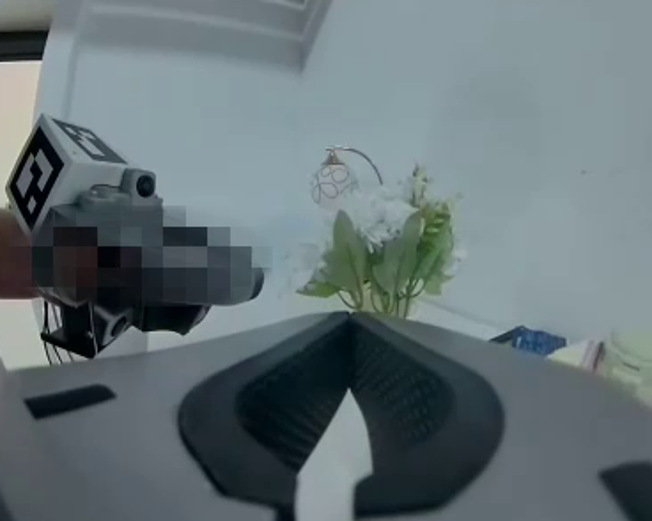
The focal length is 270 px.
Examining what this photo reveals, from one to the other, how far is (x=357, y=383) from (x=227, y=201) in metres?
1.016

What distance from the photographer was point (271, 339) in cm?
9.3

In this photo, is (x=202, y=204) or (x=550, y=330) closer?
(x=550, y=330)

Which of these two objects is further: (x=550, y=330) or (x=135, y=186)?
(x=550, y=330)

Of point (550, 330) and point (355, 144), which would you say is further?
point (355, 144)

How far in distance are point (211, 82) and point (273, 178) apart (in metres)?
0.464

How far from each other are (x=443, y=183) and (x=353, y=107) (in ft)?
1.357

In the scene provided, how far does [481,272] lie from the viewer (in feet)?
1.687

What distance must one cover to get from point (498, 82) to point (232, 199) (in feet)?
3.136

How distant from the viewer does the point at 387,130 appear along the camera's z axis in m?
0.644

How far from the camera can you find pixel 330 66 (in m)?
0.800

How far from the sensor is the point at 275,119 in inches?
39.87

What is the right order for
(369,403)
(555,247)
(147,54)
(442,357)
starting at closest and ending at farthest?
(442,357)
(369,403)
(555,247)
(147,54)

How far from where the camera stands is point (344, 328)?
10.8 centimetres

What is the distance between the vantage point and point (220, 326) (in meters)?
0.572

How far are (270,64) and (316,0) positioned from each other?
35.6 cm

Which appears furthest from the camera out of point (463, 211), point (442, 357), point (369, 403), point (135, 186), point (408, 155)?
point (408, 155)

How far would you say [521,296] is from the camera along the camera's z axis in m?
0.448

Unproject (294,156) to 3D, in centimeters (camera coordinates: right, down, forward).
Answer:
(-14.1, -44.3, 109.8)

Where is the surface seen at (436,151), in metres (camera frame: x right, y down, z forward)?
(0.250, -0.236, 0.533)

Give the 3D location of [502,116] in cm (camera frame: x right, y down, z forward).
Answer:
(32.9, -25.2, 38.4)

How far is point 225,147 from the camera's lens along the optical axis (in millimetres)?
948

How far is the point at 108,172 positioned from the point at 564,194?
0.580 m
